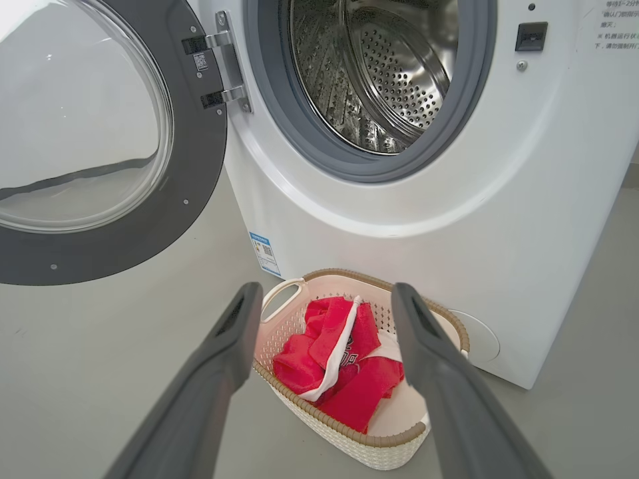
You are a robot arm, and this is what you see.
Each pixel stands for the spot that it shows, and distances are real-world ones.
point column 166, row 342 distance from point column 18, row 362	37.6 centimeters.
point column 371, row 261 z-depth	54.3 centimeters.
camera depth of point column 245, row 90	55.0 centimeters.
measured depth of point column 134, row 277	93.3 centimeters.
sensor-to-point column 245, row 144 distance	59.7 centimeters.
d(point column 245, row 144, point column 371, row 261)	30.6 centimeters.
